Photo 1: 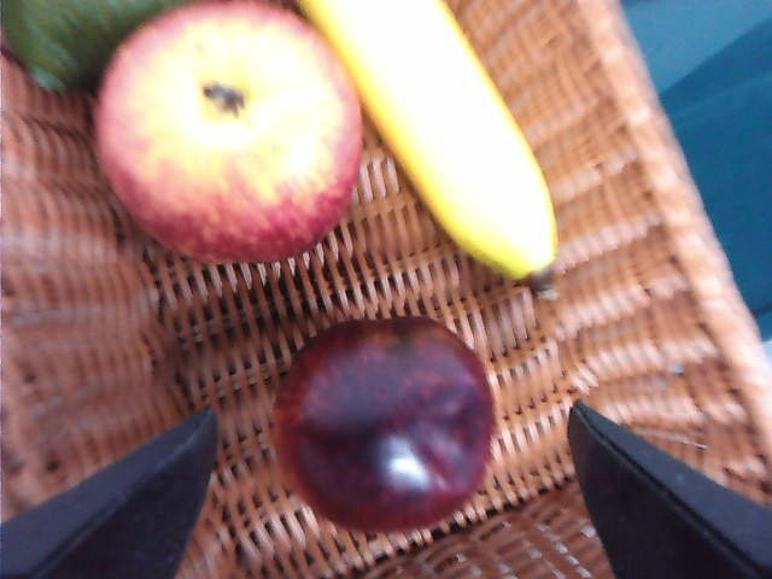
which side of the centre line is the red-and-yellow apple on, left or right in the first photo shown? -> Left.
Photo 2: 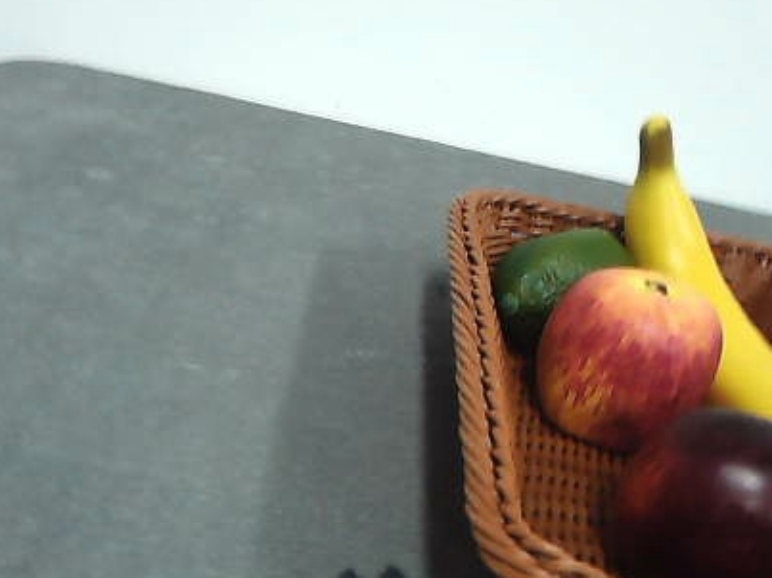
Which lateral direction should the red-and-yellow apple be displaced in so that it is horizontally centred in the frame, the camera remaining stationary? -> Left.
